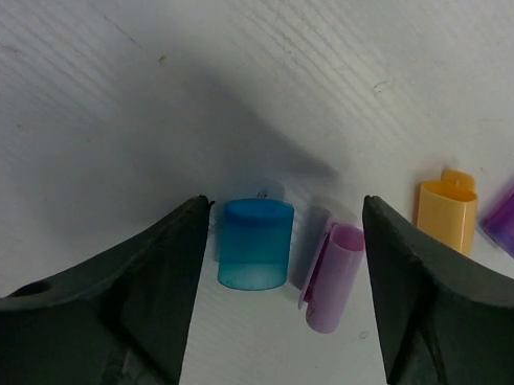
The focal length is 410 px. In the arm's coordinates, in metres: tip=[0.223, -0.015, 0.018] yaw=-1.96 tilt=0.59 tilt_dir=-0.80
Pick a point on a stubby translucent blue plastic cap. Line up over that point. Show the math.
Stubby translucent blue plastic cap: at (254, 242)
Going straight down, the gripper lands at: (284, 191)
Offset right in the image ≈ -0.014 m
Offset up in the image ≈ -0.013 m
Image right, in the arm's axes = (cos(yaw), sin(yaw)) = (cos(-1.96), sin(-1.96)) = (-0.379, -0.925)
Image up, in the arm's axes = (-sin(yaw), cos(yaw)) = (0.925, -0.379)
Move = offset right × image right + offset up × image up = -0.014 × (-0.379, -0.925) + (-0.013) × (0.925, -0.379) = (-0.007, 0.018) m
Goal = tip + move = (0.223, -0.015) + (-0.007, 0.018) = (0.216, 0.003) m
Length of the move = √((-0.007)² + 0.018²) = 0.019 m
Already lined up (within 0.02 m)? 0.019 < 0.02, so yes
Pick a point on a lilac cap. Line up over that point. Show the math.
Lilac cap: at (333, 276)
Going straight down, the gripper lands at: (284, 191)
Offset right in the image ≈ 0.015 m
Offset up in the image ≈ -0.028 m
Image right, in the arm's axes = (cos(yaw), sin(yaw)) = (cos(-1.96), sin(-1.96)) = (-0.379, -0.925)
Image up, in the arm's axes = (-sin(yaw), cos(yaw)) = (0.925, -0.379)
Move = offset right × image right + offset up × image up = 0.015 × (-0.379, -0.925) + (-0.028) × (0.925, -0.379) = (-0.032, -0.003) m
Goal = tip + move = (0.223, -0.015) + (-0.032, -0.003) = (0.191, -0.018) m
Length of the move = √((-0.032)² + (-0.003)²) = 0.032 m
Already lined up (within 0.02 m)? 0.032 ≥ 0.02, so no
